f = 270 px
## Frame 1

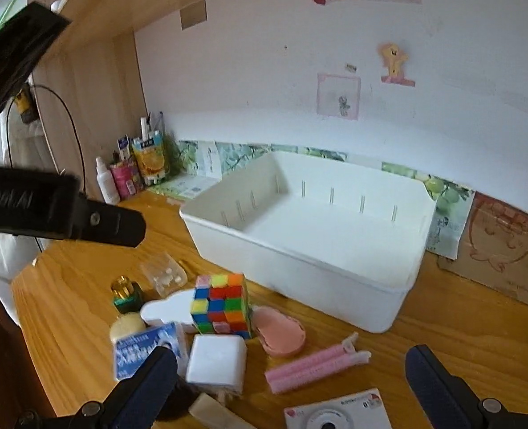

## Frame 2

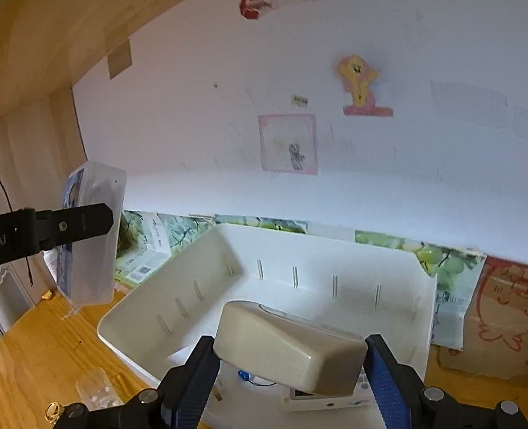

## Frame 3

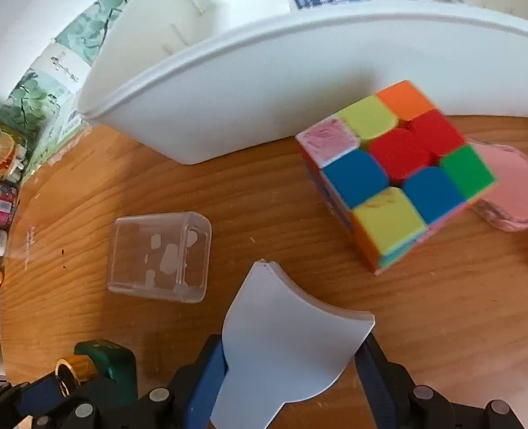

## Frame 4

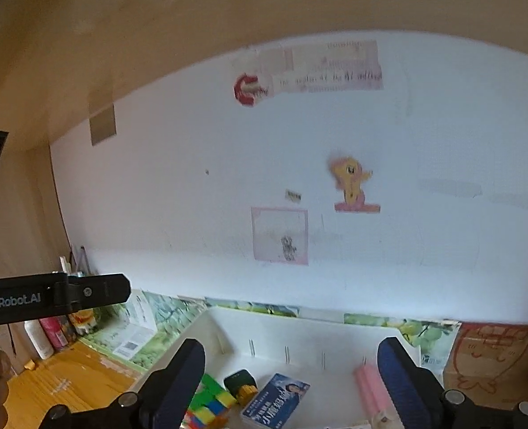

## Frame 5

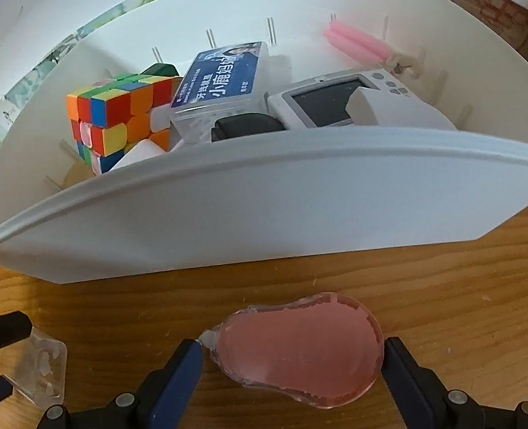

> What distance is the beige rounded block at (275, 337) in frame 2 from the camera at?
Seen from the camera, the beige rounded block at (275, 337) in frame 2 lies at a depth of 8.6 cm.
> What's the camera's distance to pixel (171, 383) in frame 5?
The range from the camera to pixel (171, 383) in frame 5 is 7.5 cm.
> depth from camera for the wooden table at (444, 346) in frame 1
Seen from the camera, the wooden table at (444, 346) in frame 1 lies at a depth of 23.1 cm.
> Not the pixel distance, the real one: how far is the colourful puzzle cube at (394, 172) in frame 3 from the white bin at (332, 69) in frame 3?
The vector from the colourful puzzle cube at (394, 172) in frame 3 to the white bin at (332, 69) in frame 3 has a length of 5.4 cm.
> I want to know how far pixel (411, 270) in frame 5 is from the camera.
Pixel (411, 270) in frame 5 appears at a camera distance of 12.0 cm.
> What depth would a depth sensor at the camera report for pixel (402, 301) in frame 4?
Seen from the camera, pixel (402, 301) in frame 4 lies at a depth of 28.8 cm.
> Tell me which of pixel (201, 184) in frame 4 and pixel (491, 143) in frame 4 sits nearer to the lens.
In the depth comparison of pixel (201, 184) in frame 4 and pixel (491, 143) in frame 4, the closer one is pixel (491, 143) in frame 4.
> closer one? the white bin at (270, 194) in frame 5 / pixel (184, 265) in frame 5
Checking the white bin at (270, 194) in frame 5 against pixel (184, 265) in frame 5, the one with less depth is the white bin at (270, 194) in frame 5.
